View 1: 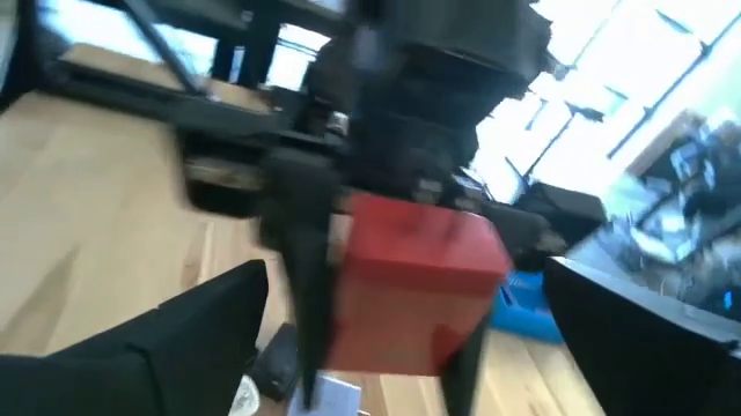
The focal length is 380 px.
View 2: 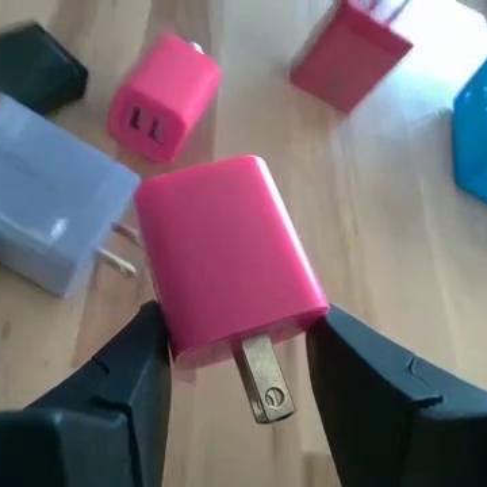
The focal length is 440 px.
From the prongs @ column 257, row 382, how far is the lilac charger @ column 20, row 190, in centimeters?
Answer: 9.7
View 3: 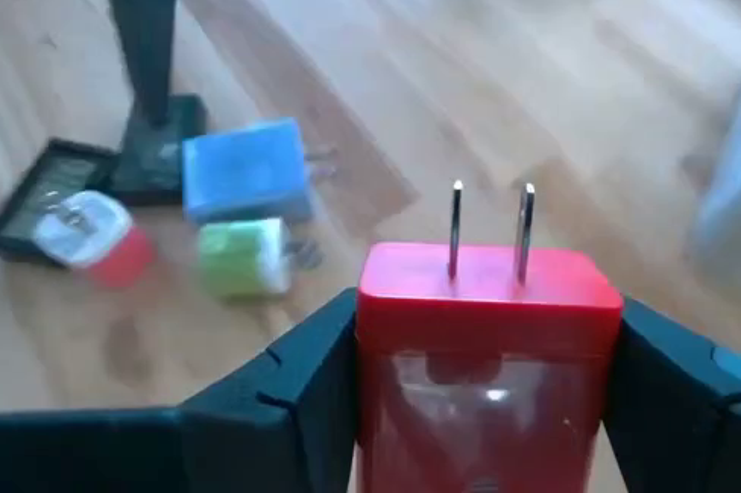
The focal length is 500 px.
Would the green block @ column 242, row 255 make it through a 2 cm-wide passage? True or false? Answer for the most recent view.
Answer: False.
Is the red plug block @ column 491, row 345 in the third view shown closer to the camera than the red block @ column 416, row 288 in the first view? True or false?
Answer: True.
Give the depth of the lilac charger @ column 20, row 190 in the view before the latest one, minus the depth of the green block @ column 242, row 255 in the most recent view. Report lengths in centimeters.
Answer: -7.3
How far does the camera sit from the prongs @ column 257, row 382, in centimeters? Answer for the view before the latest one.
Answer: 8.5
